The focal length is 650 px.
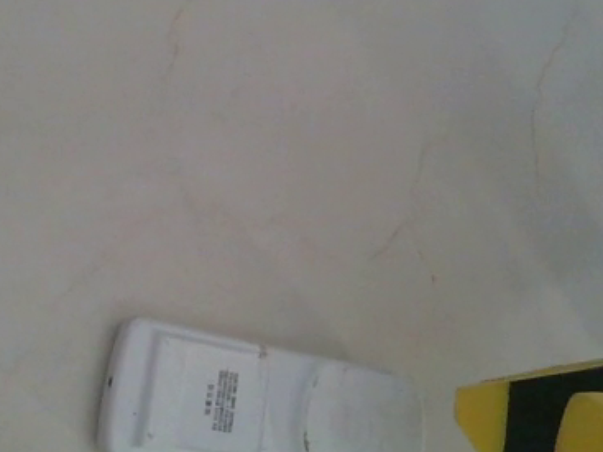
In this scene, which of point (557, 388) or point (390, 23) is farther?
point (390, 23)

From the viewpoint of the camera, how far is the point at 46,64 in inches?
10.65

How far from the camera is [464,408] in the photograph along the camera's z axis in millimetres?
274

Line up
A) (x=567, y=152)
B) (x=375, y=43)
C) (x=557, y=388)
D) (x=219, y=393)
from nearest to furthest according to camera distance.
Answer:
(x=557, y=388) < (x=219, y=393) < (x=375, y=43) < (x=567, y=152)

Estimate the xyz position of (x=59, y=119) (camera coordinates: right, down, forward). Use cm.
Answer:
(-10.5, -4.6, 26.9)

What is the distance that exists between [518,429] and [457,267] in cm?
15.2

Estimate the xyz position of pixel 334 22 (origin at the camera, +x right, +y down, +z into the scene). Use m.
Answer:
(0.019, -0.120, 0.378)

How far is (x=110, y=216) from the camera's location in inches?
10.78

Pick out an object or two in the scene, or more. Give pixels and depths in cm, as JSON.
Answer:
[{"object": "remote control", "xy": [255, 411], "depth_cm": 27.8}]

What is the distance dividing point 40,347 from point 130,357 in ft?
0.116

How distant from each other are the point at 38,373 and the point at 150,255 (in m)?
0.068

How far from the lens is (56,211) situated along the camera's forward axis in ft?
0.853

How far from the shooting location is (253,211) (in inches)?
12.47

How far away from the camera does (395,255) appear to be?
0.363 meters

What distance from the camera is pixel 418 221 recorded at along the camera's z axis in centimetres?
37.9

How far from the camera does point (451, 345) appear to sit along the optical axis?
0.372 meters

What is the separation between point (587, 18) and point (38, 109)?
457 mm

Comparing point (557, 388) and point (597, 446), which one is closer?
point (597, 446)
